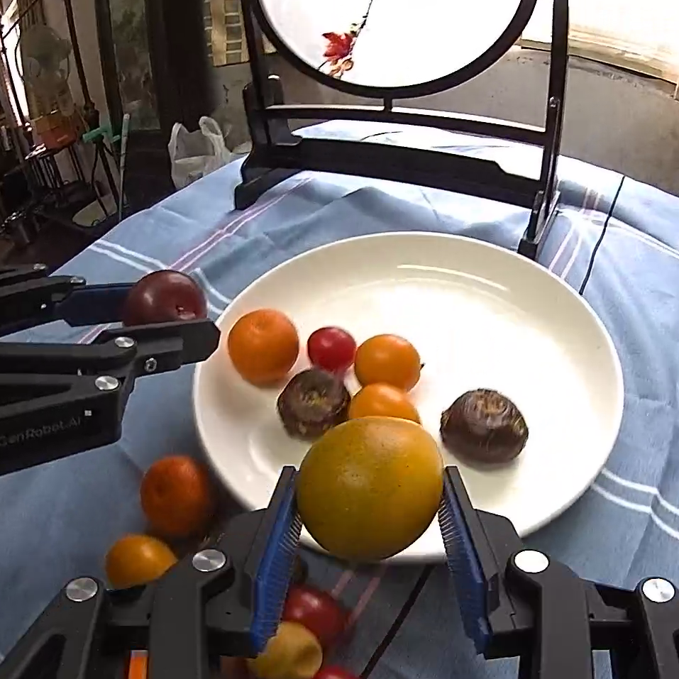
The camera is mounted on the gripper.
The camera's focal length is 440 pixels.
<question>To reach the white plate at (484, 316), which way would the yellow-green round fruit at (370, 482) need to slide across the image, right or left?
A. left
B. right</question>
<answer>B</answer>
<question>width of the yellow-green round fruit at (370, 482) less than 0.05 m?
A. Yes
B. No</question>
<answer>A</answer>
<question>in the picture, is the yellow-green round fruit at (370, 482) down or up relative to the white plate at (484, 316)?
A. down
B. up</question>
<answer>A</answer>
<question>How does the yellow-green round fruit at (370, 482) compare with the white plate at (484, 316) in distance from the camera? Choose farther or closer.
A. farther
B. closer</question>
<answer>B</answer>
